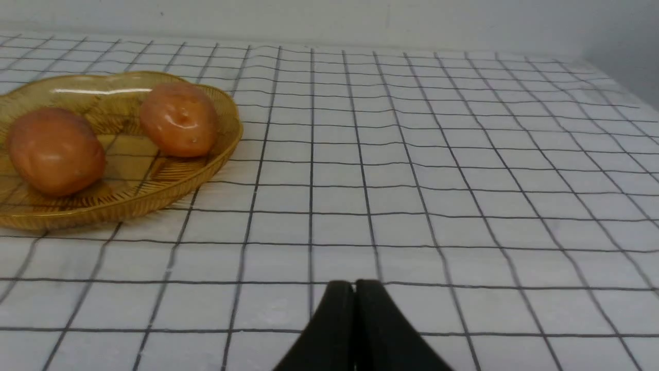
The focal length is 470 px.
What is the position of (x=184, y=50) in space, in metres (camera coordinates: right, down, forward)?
(-0.222, -0.205, 0.672)

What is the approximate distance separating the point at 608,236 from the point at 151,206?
364mm

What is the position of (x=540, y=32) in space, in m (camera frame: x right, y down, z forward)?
(0.312, -0.250, 0.727)

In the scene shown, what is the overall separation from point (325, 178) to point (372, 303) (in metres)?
0.333

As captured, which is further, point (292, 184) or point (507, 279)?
point (292, 184)

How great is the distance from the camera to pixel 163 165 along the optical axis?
0.428 meters

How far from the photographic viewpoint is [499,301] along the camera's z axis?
320 millimetres

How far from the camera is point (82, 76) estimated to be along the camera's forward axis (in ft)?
1.575

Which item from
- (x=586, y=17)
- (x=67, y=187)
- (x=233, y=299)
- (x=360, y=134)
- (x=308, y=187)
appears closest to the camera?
(x=233, y=299)

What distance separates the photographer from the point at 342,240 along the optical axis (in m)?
0.361

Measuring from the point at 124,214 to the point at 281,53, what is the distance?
1.380 ft

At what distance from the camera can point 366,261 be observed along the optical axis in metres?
0.344

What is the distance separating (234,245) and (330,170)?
13.1 cm

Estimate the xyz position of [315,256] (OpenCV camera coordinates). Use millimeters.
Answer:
(-18, 46, 345)

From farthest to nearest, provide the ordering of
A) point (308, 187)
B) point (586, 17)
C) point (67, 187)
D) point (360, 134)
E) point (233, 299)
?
point (586, 17) > point (360, 134) > point (308, 187) > point (67, 187) > point (233, 299)

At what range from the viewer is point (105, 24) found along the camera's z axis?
704 millimetres

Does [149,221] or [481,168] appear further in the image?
[481,168]

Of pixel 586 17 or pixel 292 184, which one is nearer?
pixel 292 184

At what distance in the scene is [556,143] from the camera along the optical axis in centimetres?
51.4

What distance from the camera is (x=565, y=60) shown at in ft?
2.424

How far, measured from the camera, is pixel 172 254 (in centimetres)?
33.7

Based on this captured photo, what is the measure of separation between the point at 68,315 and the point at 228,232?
117 mm

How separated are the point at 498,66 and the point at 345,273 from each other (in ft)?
1.635
